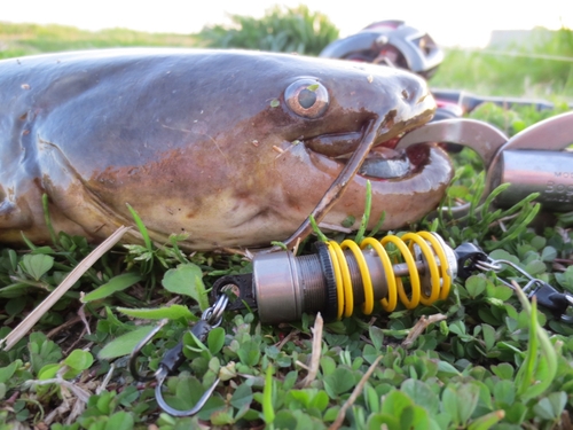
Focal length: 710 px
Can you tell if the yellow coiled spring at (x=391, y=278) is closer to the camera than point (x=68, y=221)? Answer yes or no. yes
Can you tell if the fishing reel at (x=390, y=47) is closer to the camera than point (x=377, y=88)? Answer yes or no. no
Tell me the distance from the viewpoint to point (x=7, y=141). 241 mm
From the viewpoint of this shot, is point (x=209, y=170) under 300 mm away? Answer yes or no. yes
